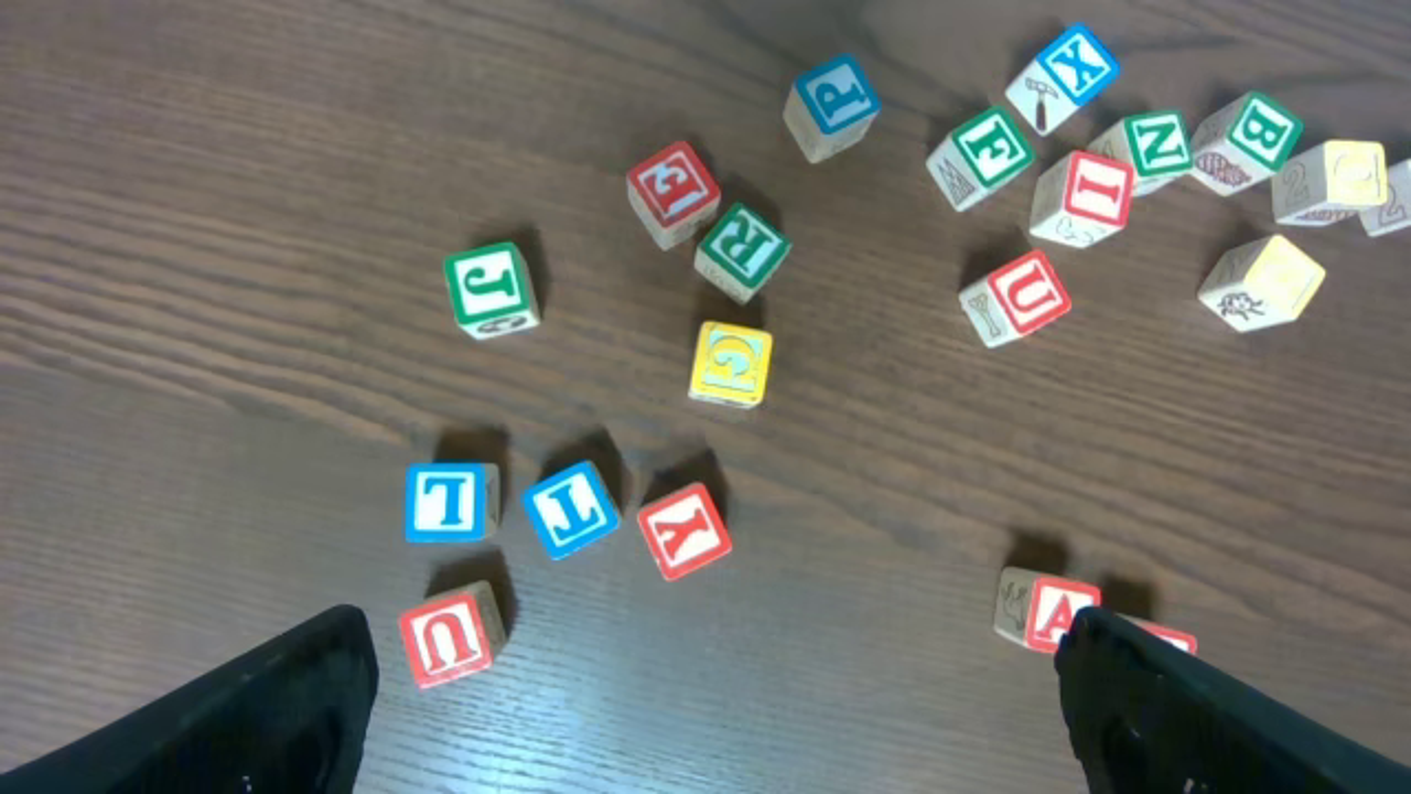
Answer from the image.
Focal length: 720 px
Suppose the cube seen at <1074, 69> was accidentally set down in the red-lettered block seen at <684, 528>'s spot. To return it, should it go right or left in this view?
right
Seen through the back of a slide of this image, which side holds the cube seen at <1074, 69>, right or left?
left
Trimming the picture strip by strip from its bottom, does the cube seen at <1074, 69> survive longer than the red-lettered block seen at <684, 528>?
yes
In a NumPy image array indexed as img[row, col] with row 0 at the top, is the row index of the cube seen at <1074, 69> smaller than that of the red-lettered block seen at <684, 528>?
yes
